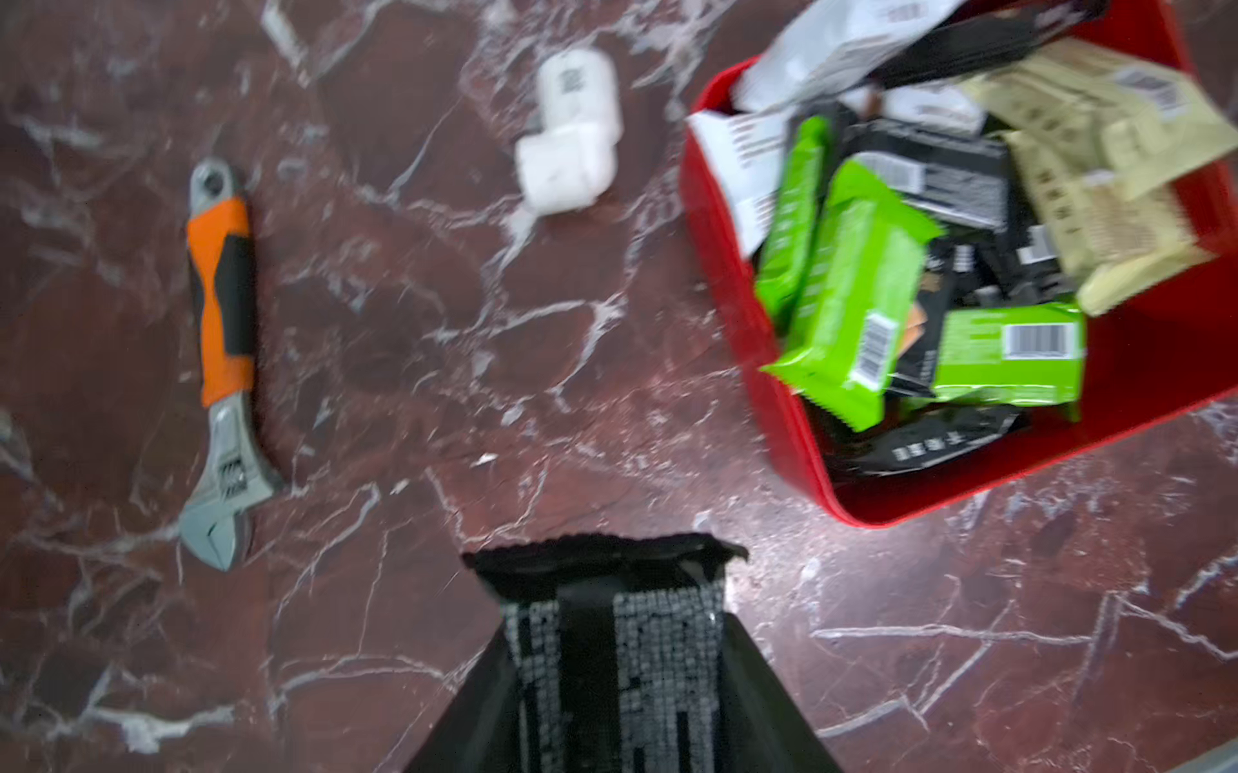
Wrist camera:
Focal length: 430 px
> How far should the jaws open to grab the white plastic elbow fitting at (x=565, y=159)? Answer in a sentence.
The width of the white plastic elbow fitting at (x=565, y=159) is 4.5cm.
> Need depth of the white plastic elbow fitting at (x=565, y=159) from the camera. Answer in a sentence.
From where the picture was taken, the white plastic elbow fitting at (x=565, y=159) is about 20.0cm away.
